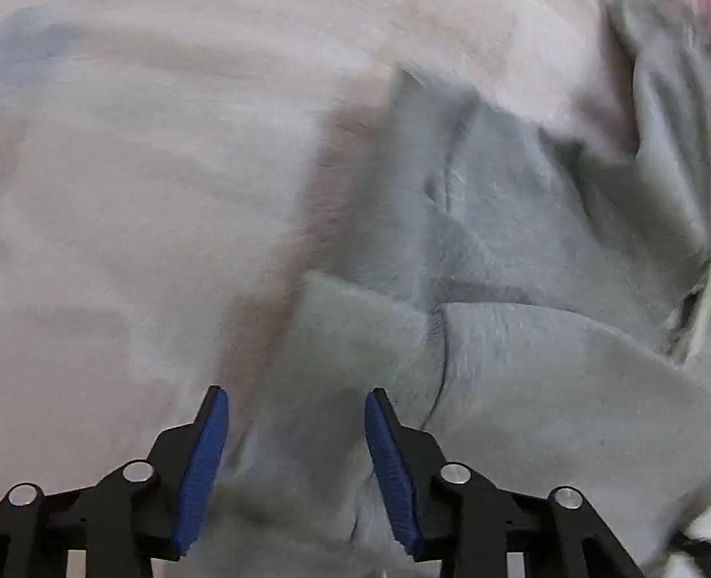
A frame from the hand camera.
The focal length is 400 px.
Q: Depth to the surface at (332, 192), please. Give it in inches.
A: Around 6.4 inches
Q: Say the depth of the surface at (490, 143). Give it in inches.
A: Around 7.0 inches
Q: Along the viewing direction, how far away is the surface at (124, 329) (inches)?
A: Around 5.9 inches
